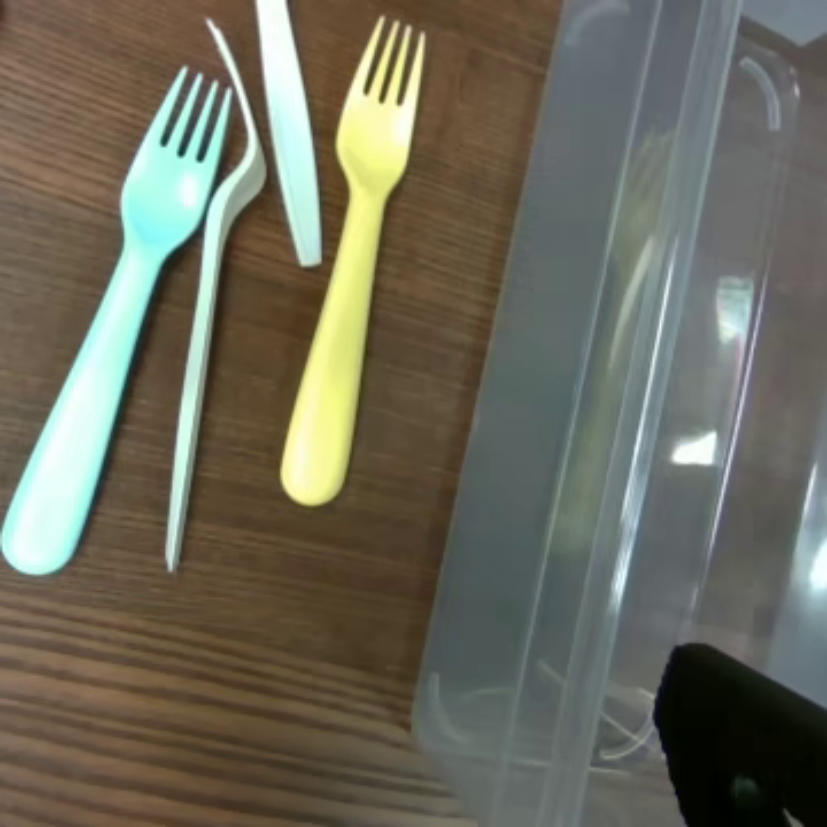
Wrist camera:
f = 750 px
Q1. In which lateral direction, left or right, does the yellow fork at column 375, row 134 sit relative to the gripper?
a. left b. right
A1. b

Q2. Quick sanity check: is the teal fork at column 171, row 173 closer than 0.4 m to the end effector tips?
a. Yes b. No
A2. a

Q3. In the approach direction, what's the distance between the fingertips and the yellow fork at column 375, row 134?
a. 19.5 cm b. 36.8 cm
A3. a

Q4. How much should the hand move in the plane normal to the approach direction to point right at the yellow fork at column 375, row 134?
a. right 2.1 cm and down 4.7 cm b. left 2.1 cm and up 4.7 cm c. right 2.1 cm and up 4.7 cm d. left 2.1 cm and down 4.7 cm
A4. c

